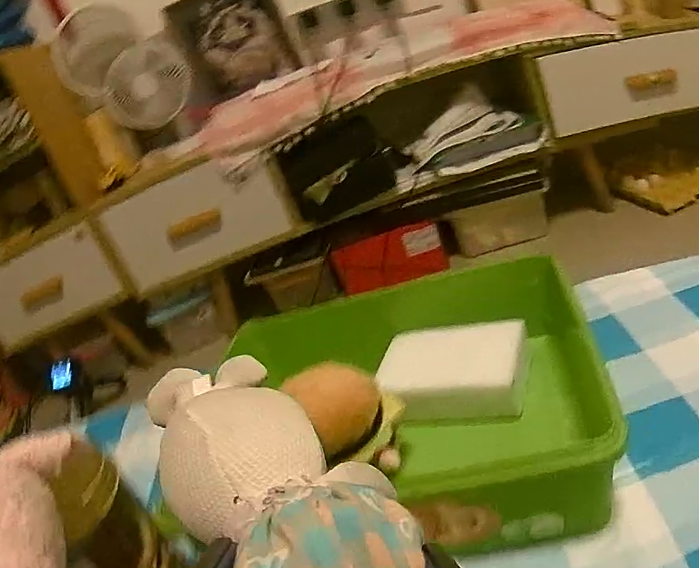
Question: From the camera's viewpoint, is the burger-shaped plush at (331, 401) closer in than the white sponge block at (455, 364)? Answer in JSON.
Answer: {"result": true}

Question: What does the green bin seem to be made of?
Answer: Plastic

Question: the green bin at (591, 368) or the spot at pixel (321, 40) nearer to camera
Answer in JSON.
Answer: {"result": "green bin at (591, 368)"}

Question: If I'm looking through this camera, how far away is the spot at pixel (204, 366)? (in metres) No need to be exact. Answer in JSON.
Answer: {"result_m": 1.3}

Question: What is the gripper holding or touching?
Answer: It seems to be holding a pale stuffed toy with round ears and a patterned outfit.

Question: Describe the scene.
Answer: A green bin holding a white block sits on a blue and white checked cloth, with soft toys at its near side. Behind it is a long, low cabinet with white drawers and an open shelf full of clutter. A small white fan stands on top at the left.

